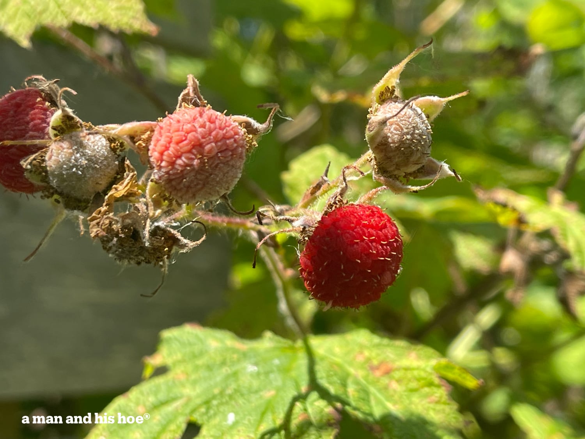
Need depth of the gray moldy berry at pixel (404, 133) from the camera. -> Approx. 10.9 centimeters
Need depth of the ripe red berry at pixel (351, 256) from the camera. -> Approx. 10.6 centimeters
Estimate how far the ripe red berry at pixel (351, 256) lies from the gray moldy berry at pixel (404, 133) in the physical scene. -> Approx. 2.0 centimeters
For a two-finger grasp, how wide is the ripe red berry at pixel (351, 256)? -> Approx. 1.6 centimeters
